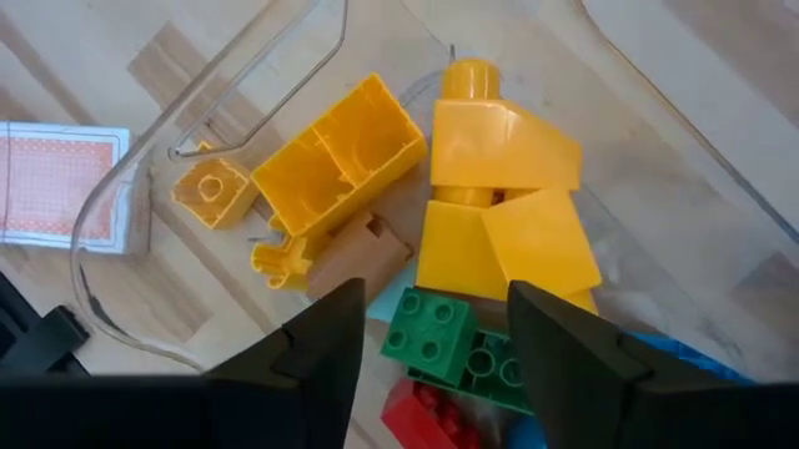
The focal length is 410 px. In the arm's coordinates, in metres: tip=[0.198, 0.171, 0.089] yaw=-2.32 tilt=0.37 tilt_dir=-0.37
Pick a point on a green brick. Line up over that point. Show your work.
Green brick: pixel (433, 323)
Spot straight below the gripper: (445, 266)
Gap right in the image ~ -0.005 m
Gap up in the image ~ -0.025 m
Image right, in the arm's axes = (cos(yaw), sin(yaw)) = (cos(-2.32), sin(-2.32)) = (-0.681, -0.732)
Image up, in the arm's axes = (-sin(yaw), cos(yaw)) = (0.732, -0.681)
Move = gap right * image right + gap up * image up = -0.005 * (-0.681, -0.732) + (-0.025) * (0.732, -0.681) = (-0.015, 0.021) m
New position = tip + move = (0.198, 0.171) + (-0.015, 0.021) = (0.183, 0.192) m
Distance to move = sqrt((-0.015)**2 + 0.021**2) = 0.026 m
Lined up already (within 0.02 m)? 0.026 >= 0.02, so no
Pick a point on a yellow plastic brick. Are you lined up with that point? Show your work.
Yellow plastic brick: pixel (328, 172)
Spot straight below the gripper: (445, 266)
Gap right in the image ~ -0.051 m
Gap up in the image ~ 0.041 m
Image right, in the arm's axes = (cos(yaw), sin(yaw)) = (cos(-2.32), sin(-2.32)) = (-0.681, -0.732)
Image up, in the arm's axes = (-sin(yaw), cos(yaw)) = (0.732, -0.681)
Move = gap right * image right + gap up * image up = -0.051 * (-0.681, -0.732) + 0.041 * (0.732, -0.681) = (0.065, 0.009) m
New position = tip + move = (0.198, 0.171) + (0.065, 0.009) = (0.263, 0.180) m
Distance to move = sqrt(0.065**2 + 0.009**2) = 0.066 m
Lined up (within 0.02 m)? 0.066 >= 0.02, so no
